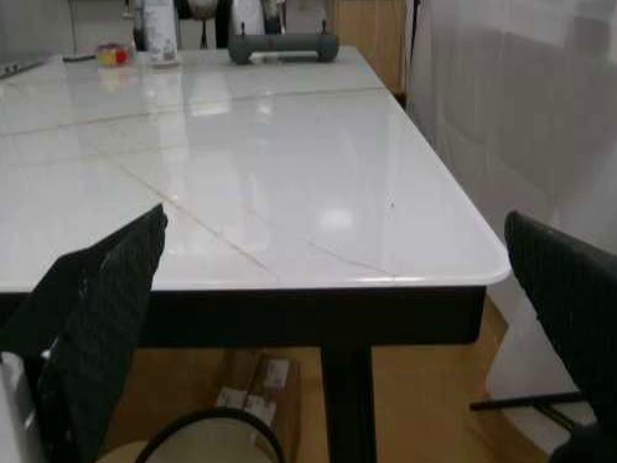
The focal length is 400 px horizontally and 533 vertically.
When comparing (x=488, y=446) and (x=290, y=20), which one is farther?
(x=290, y=20)

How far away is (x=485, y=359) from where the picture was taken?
133.6cm

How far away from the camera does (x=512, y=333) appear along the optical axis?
1.058 m

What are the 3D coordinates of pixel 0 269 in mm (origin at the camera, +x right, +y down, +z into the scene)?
(-196, 18, 244)

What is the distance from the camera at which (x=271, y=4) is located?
1104 millimetres

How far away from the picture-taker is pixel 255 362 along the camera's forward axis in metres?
1.050

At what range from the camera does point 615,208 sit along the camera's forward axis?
0.733 m

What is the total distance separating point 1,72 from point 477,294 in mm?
842

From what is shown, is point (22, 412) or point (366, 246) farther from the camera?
point (366, 246)

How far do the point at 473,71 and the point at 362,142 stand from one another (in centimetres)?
127.3

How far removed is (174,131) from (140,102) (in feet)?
0.480

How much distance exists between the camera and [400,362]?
1332mm

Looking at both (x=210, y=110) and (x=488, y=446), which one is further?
(x=488, y=446)

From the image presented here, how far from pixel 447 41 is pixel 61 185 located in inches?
66.04

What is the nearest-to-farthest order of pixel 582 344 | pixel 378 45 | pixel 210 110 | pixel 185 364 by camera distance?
1. pixel 582 344
2. pixel 210 110
3. pixel 185 364
4. pixel 378 45

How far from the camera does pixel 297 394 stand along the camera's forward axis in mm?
1065

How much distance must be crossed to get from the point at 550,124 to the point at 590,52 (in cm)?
17.8

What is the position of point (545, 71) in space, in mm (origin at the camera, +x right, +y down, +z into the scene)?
(657, -334, 1108)

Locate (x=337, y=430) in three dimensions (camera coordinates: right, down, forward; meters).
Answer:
(0.026, 0.133, 0.361)

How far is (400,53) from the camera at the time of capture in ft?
7.352

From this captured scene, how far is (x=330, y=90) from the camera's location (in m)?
0.586

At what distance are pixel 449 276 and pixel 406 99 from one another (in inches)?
83.89

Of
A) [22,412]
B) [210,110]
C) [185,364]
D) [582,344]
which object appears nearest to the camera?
[22,412]
